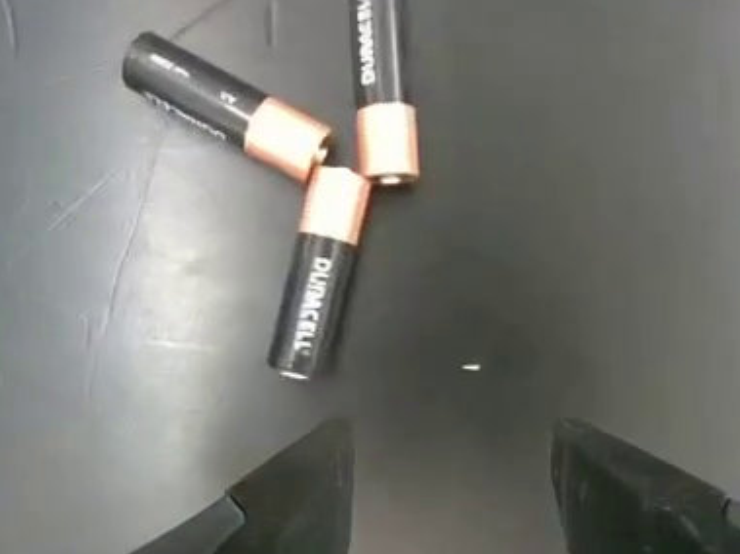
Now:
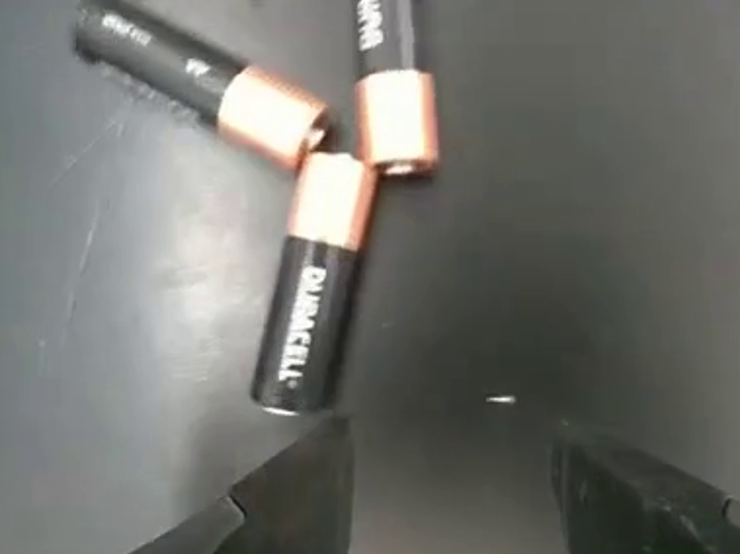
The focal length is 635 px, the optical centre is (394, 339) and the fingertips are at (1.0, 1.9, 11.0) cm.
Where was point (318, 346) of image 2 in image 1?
[324, 322]
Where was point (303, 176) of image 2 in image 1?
[313, 186]
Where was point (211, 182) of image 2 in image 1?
[234, 189]
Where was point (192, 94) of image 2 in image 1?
[221, 119]
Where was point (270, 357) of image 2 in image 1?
[286, 331]
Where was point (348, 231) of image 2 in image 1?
[349, 229]
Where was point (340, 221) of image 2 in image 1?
[343, 221]
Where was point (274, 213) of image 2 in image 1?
[287, 215]
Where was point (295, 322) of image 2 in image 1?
[307, 302]
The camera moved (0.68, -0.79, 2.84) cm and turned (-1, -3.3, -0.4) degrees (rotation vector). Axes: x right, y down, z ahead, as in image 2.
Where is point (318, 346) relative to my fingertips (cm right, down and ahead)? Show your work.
Match in image 1: (324, 322)
Lens distortion: small
Without the rotation = (324, 322) rotated by (1, 3.3, 0.4) degrees = (361, 311)
Shift in x = 361 - 318 = 43 px
Pixels from centre = 361 - 394 = -33 px
Depth = (focal length * move right - pixels from centre * move ahead) / shift = (635 * 0.68 - (-33) * 2.84) / 43 = (431.8 - (-93.72)) / 43 = 525.52 / 43 = 12.2 cm
Right of the camera = (x - centre x) * depth / focal length = (318 - 394) * 12.2 / 635 = -1.5 cm
Down from the camera = (y - centre y) * depth / focal length = (346 - 339) * 12.2 / 635 = 0.1 cm
From the fingertips = (right, down, depth) - fingertips = (-1.5, 0.1, 12.2) - (1.0, 1.9, 11.0) = (-2.5, -1.8, 1.2) cm
Would closing now pinch that exact spot? no
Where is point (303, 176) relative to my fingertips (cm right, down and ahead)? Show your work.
Match in image 1: (313, 186)
Lens distortion: small
Without the rotation = (313, 186) rotated by (1, 3.3, 0.4) degrees = (351, 175)
Shift in x = 351 - 303 = 48 px
Pixels from centre = 351 - 394 = -43 px
Depth = (focal length * move right - pixels from centre * move ahead) / shift = (635 * 0.68 - (-43) * 2.84) / 48 = (431.8 - (-122.12)) / 48 = 553.92 / 48 = 11.5 cm
Right of the camera = (x - centre x) * depth / focal length = (303 - 394) * 11.5 / 635 = -1.6 cm
Down from the camera = (y - centre y) * depth / focal length = (176 - 339) * 11.5 / 635 = -3.0 cm
From the fingertips = (right, down, depth) - fingertips = (-1.6, -3.0, 11.5) - (1.0, 1.9, 11.0) = (-2.6, -4.9, 0.5) cm
Would closing now pinch that exact spot? no
